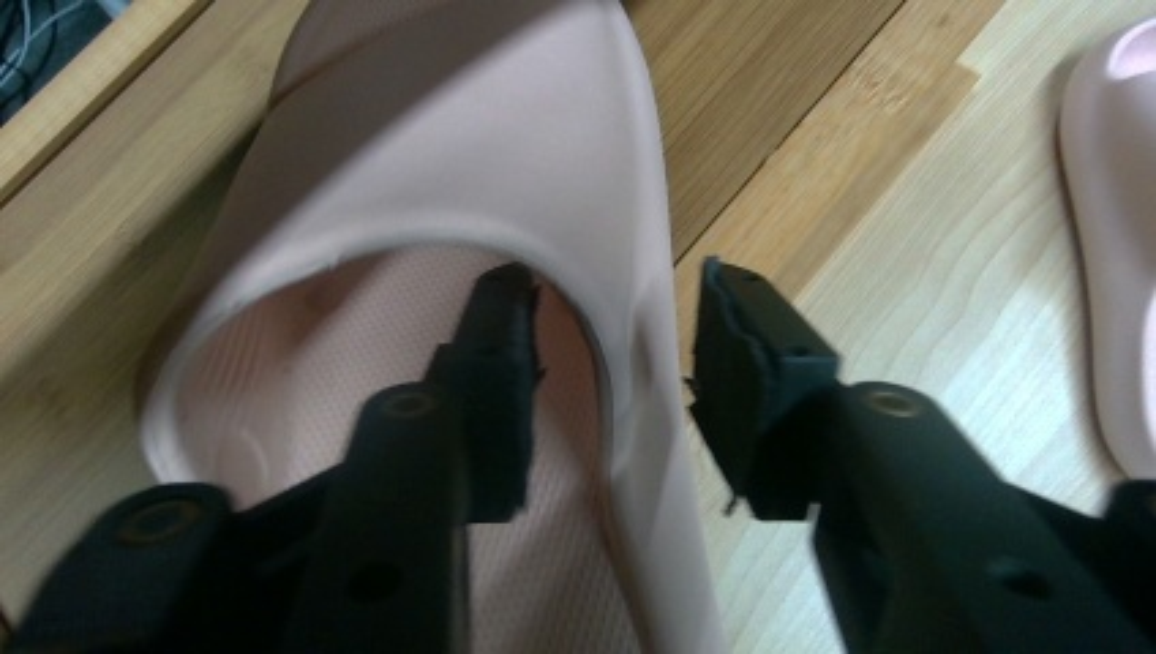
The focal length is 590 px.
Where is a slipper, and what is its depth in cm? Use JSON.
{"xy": [1111, 102], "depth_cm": 31.6}
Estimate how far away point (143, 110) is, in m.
0.387
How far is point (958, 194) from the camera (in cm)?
34.5
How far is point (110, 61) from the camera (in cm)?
38.1
